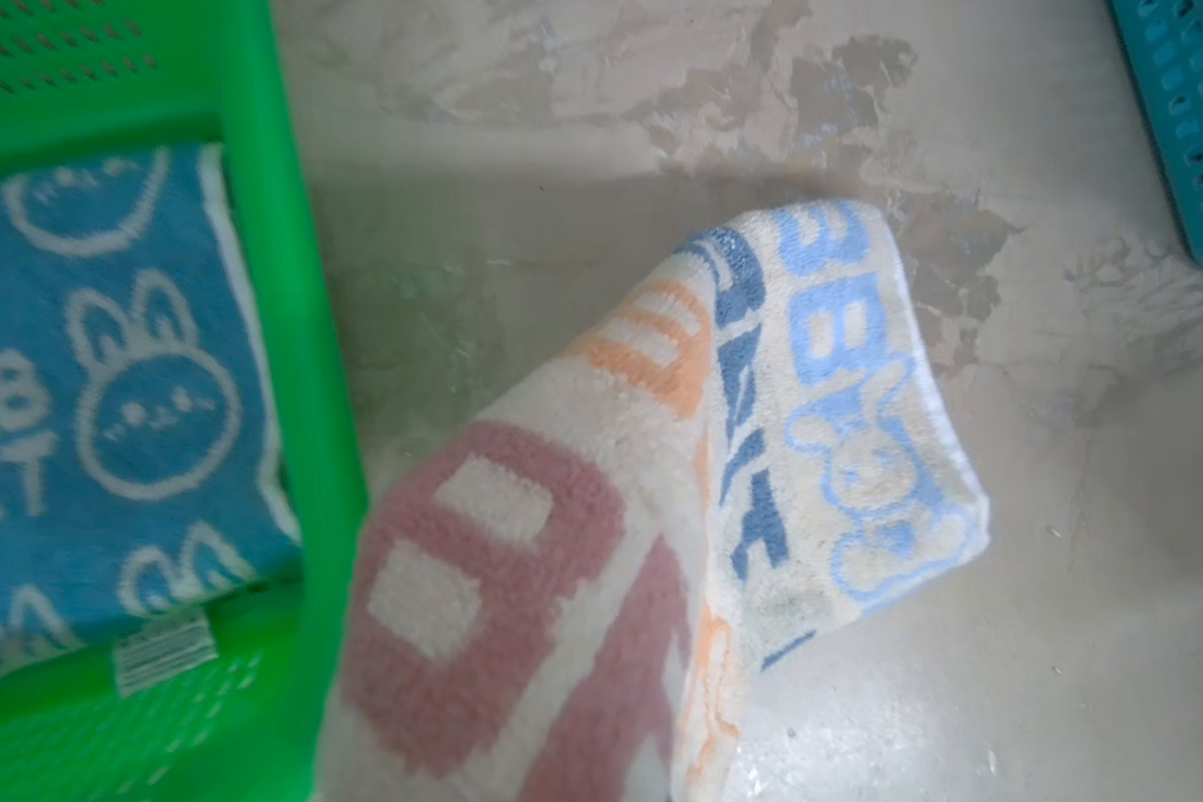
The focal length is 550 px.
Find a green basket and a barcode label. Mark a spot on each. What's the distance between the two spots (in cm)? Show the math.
Green basket: pixel (47, 42), depth ~ 19.0 cm
Barcode label: pixel (167, 648), depth ~ 18.6 cm
Difference in the image plane ~ 19.9 cm
Depth difference = 19.0 - 18.6 = 0.4 cm
Distance = sqrt(difference in the image plane**2 + depth difference**2) = sqrt(19.9**2 + 0.4**2) = 19.9 cm
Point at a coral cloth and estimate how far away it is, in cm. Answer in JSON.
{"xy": [742, 452], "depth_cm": 20.0}
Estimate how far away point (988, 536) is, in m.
0.213
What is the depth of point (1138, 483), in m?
0.239
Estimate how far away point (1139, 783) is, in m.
0.228
